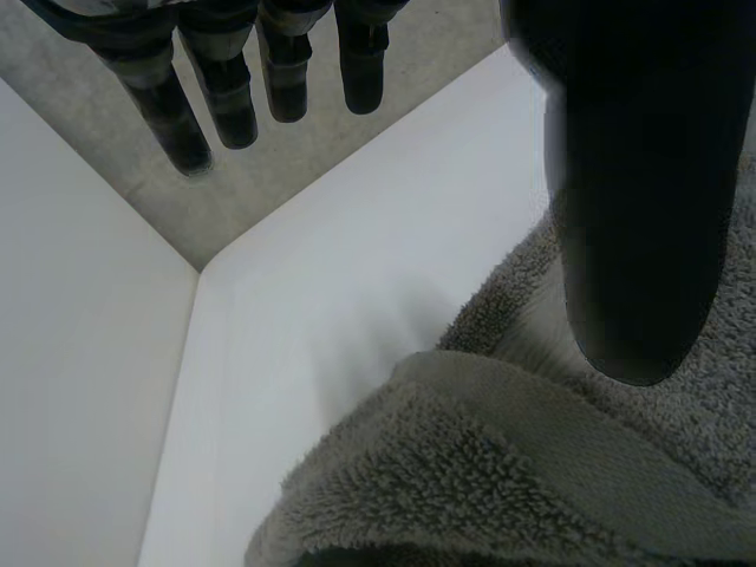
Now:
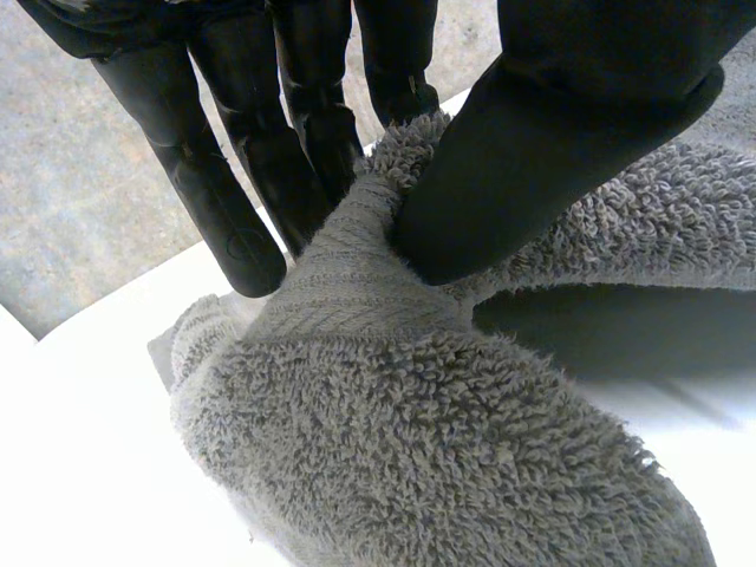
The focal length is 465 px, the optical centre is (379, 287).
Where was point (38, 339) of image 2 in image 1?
[197, 270]
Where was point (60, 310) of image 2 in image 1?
[213, 242]
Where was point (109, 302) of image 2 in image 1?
[260, 232]
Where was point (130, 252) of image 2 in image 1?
[271, 181]
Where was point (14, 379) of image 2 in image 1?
[197, 307]
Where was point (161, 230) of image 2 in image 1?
[298, 157]
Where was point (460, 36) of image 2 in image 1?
out of view
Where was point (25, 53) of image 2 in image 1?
out of view
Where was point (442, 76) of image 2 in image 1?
out of view
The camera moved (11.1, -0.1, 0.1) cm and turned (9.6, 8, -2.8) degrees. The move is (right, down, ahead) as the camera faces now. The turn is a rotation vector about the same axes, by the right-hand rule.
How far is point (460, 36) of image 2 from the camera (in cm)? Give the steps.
Match in image 1: out of view, so can't triangulate
Depth ≈ 72.0 cm
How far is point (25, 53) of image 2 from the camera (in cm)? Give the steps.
Match in image 1: out of view, so can't triangulate
Depth ≈ 54.9 cm
